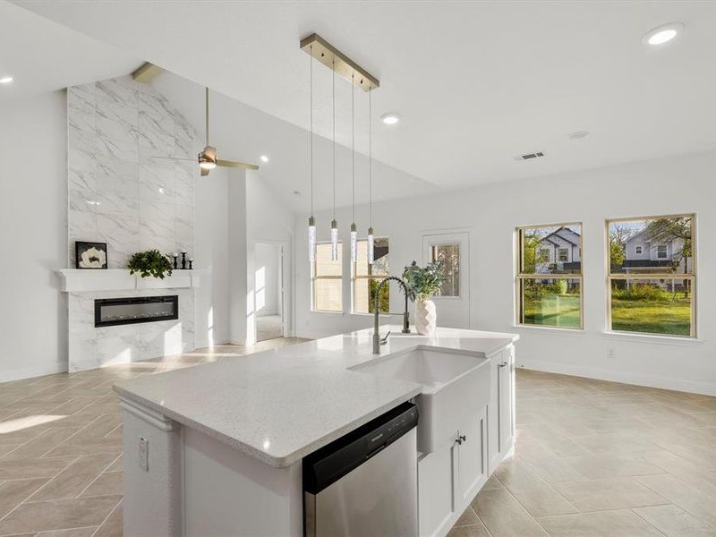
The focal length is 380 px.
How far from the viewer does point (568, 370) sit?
4.93 m

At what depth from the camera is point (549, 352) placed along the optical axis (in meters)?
5.09

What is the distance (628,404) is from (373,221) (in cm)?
449

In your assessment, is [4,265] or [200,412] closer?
[200,412]

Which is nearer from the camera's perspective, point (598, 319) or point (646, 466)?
point (646, 466)

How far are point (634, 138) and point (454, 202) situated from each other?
250 cm

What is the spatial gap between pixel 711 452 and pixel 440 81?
338cm

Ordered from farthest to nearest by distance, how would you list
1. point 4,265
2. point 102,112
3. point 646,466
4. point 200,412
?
point 102,112
point 4,265
point 646,466
point 200,412

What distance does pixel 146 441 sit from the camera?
1463 mm

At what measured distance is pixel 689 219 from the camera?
4.29 m

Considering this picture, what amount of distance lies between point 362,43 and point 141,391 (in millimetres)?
2102

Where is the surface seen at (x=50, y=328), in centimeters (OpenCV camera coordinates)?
(-415, 81, 508)

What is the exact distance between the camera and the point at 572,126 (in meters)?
3.46

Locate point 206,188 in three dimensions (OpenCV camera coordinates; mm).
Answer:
(-2755, -1453, 6862)

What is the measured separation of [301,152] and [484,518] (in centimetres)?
535

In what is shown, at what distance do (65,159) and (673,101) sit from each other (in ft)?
22.6

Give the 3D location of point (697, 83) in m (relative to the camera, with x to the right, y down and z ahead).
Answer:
(2.40, -1.30, 2.69)

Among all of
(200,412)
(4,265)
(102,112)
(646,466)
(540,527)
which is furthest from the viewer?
(102,112)

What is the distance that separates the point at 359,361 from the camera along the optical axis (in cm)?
213

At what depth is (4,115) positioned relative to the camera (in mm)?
4692

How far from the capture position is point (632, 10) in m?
1.90

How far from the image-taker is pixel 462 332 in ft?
10.1

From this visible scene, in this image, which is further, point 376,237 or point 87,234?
point 376,237
